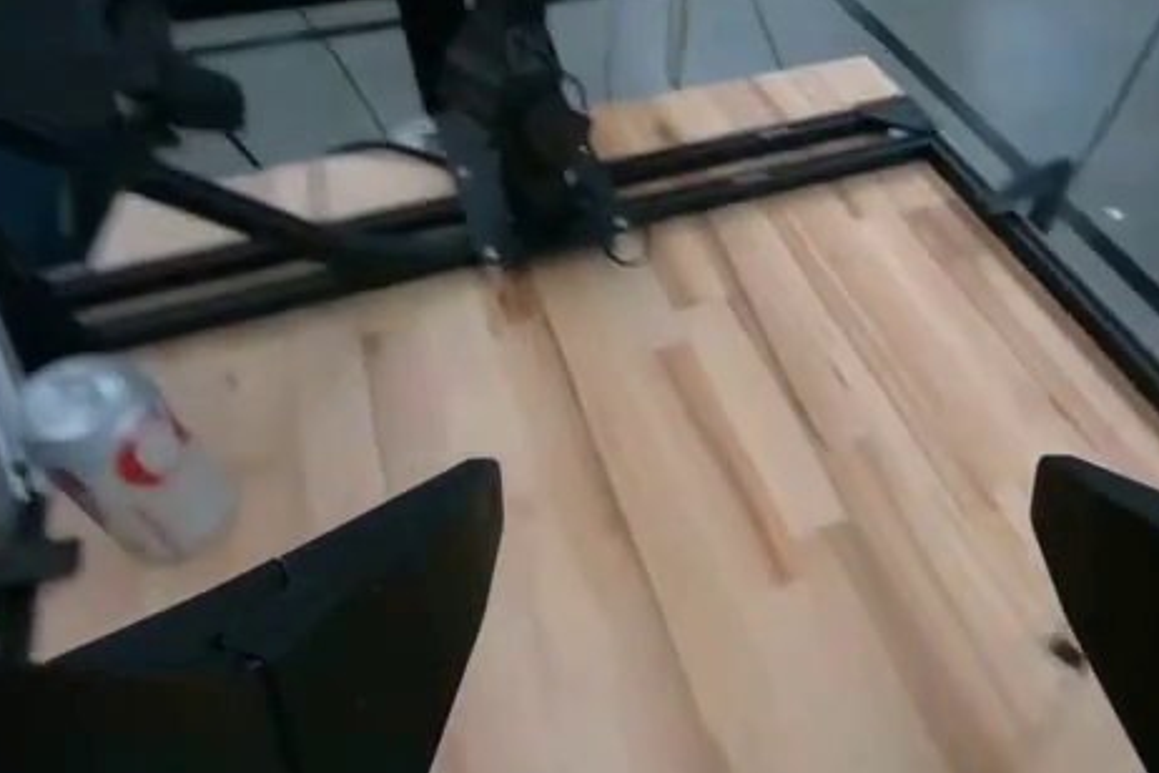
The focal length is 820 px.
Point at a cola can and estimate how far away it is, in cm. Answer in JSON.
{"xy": [114, 453], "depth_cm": 41.1}
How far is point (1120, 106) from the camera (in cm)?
245.7
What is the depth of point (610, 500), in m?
0.525
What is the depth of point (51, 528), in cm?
49.6
